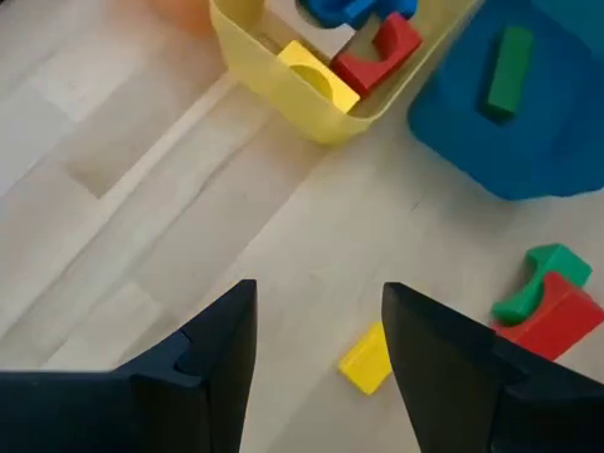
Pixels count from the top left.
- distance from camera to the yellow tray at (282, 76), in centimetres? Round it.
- 24 cm.
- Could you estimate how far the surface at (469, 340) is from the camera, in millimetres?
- 74 mm.
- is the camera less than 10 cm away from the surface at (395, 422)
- Nope.
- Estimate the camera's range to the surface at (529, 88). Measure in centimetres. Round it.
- 34 cm.
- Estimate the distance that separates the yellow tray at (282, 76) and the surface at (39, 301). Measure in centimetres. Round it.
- 21 cm.
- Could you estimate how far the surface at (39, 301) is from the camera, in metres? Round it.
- 0.24 m.
